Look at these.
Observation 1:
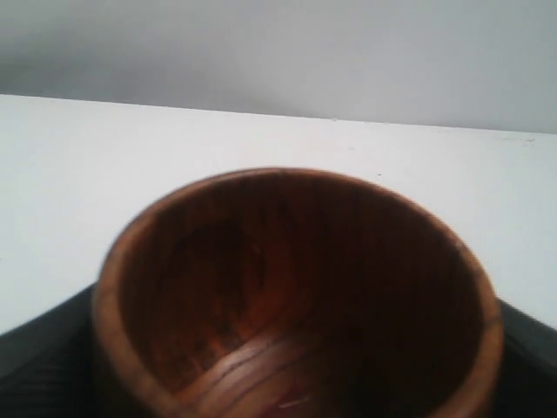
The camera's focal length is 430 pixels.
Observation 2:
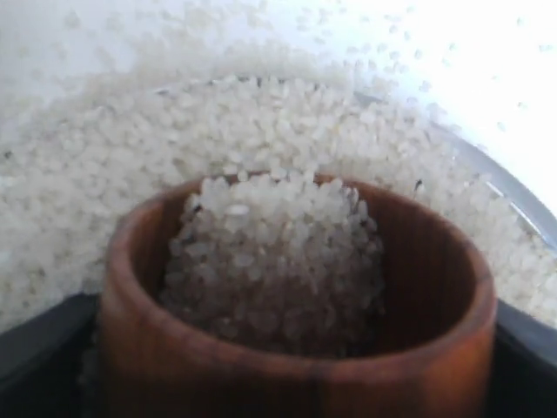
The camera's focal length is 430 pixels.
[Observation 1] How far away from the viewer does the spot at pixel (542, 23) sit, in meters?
0.305 metres.
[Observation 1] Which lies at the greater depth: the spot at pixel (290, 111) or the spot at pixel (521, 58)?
The spot at pixel (290, 111).
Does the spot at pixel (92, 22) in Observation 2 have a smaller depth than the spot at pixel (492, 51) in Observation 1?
Yes.
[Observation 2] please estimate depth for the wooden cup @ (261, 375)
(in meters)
0.057 metres.
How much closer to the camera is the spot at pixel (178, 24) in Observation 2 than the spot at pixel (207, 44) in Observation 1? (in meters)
0.200 metres.
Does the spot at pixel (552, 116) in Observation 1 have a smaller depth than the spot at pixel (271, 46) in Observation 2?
No.
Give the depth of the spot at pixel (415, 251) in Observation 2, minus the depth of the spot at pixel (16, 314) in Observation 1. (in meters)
-0.070 metres.
